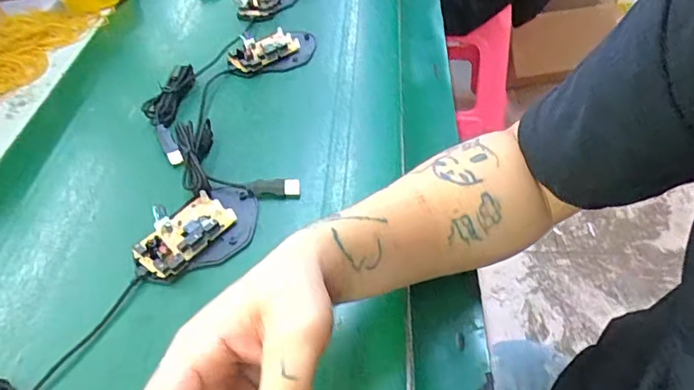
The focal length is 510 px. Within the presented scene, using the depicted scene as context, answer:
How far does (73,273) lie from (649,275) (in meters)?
1.299

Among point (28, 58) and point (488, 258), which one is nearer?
point (488, 258)

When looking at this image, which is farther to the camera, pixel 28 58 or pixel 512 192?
pixel 28 58

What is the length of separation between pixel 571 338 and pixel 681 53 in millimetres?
1065

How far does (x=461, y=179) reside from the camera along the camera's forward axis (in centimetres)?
34.3

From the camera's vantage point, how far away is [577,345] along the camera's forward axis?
115.5 cm

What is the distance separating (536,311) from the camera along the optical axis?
1.203 meters

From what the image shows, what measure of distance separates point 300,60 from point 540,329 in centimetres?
89.8

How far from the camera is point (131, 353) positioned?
36.6 cm

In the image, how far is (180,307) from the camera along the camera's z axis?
38.7 centimetres

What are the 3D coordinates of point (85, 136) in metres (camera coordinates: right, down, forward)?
(-0.275, -0.061, 0.533)

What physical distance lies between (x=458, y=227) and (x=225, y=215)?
203mm

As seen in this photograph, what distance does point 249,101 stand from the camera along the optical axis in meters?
0.570

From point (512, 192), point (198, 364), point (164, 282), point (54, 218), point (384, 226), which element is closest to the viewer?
point (198, 364)

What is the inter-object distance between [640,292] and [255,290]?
4.163 ft

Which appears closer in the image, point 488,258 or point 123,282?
point 488,258

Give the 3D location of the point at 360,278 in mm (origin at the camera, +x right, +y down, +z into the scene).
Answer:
(8, 50, 304)

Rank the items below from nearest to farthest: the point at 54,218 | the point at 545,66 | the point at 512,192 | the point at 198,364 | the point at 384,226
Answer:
the point at 198,364 → the point at 384,226 → the point at 512,192 → the point at 54,218 → the point at 545,66

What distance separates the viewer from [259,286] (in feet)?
0.838

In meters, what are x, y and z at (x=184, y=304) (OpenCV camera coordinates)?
(-0.125, 0.084, 0.389)

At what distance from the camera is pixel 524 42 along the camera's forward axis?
162.1cm

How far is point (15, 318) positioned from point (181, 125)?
0.733ft

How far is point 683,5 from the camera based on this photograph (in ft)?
0.780
